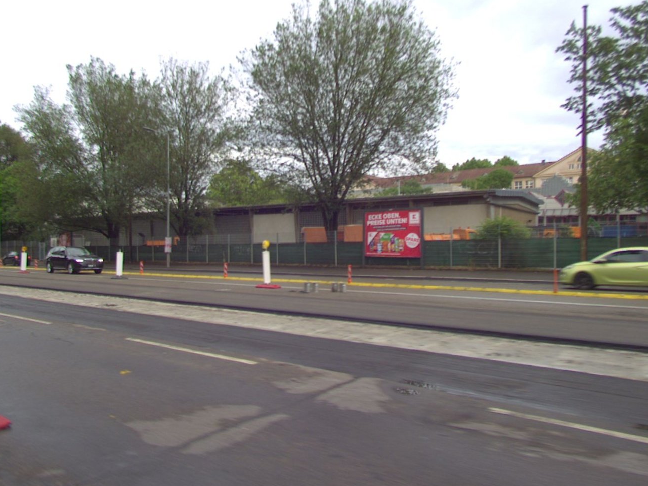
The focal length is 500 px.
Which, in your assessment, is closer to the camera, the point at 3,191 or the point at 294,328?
the point at 294,328

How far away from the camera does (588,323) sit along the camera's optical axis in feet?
30.5

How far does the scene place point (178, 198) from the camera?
124 feet

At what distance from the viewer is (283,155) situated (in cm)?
3362

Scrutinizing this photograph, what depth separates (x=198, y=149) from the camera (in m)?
37.1

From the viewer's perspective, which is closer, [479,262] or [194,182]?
[479,262]

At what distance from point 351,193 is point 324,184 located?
2.55 meters

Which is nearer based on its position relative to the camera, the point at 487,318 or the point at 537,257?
the point at 487,318

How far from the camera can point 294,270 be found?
3378cm

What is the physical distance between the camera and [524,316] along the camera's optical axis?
33.8ft

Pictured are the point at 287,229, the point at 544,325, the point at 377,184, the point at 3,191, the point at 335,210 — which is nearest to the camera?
the point at 544,325

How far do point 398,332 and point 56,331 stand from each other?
691cm

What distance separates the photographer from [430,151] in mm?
31066

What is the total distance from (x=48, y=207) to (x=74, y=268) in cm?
1787

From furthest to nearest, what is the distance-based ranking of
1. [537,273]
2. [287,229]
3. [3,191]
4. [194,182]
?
[3,191]
[287,229]
[194,182]
[537,273]

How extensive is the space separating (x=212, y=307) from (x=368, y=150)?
2044 cm

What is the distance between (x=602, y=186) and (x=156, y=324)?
2221 inches

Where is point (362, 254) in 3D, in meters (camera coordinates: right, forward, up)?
(2.30, 30.75, -0.70)

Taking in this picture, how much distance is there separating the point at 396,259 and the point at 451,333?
2021 centimetres

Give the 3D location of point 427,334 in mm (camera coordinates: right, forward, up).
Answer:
(1818, 9087, -1589)

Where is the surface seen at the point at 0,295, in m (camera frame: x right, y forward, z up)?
(-13.25, 19.33, -2.09)

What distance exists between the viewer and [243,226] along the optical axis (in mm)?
52278

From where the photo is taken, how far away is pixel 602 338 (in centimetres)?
813
